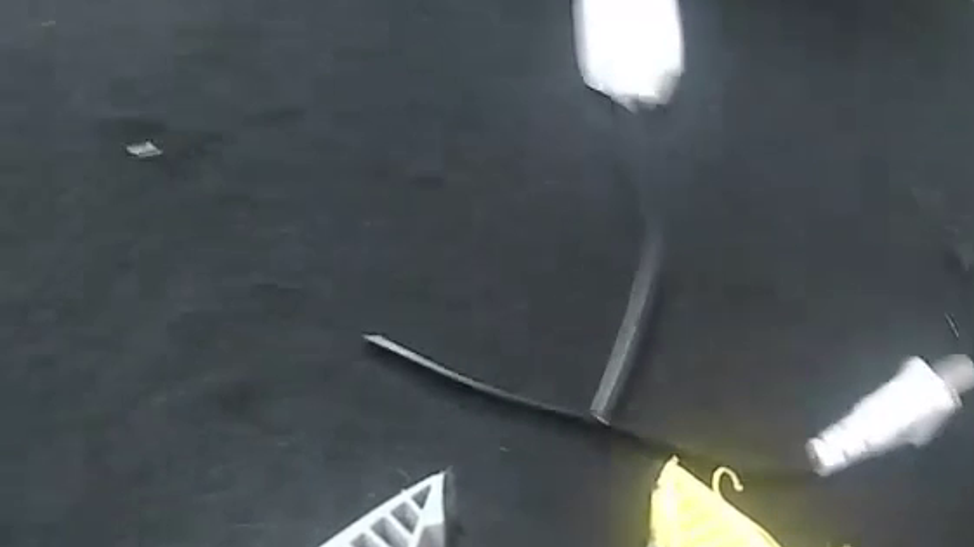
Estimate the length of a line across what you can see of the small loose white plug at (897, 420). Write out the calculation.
True size ≈ 2.0 cm
Endpoints: (873, 391), (917, 445)
Size in pixels = √((917 - 873)² + (445 - 391)²) = 70 px
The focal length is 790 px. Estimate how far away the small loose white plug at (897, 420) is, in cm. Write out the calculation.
Depth = focal length · true size / size in pixels = 790 · 2.0 / 70 = 22.6 cm
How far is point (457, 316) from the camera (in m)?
0.226
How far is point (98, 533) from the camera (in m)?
0.177
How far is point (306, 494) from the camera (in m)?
0.191
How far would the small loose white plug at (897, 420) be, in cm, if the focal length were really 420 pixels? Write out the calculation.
Depth = focal length · true size / size in pixels = 420 · 2.0 / 70 = 12.0 cm
